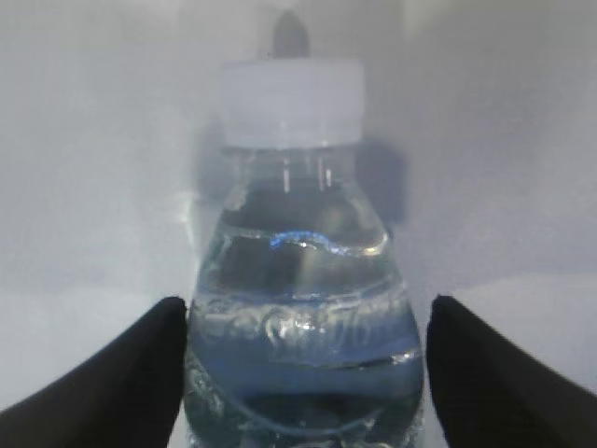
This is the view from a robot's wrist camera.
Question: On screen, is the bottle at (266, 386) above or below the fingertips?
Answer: Below.

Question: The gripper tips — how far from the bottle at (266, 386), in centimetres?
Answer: Approx. 2.1 cm.

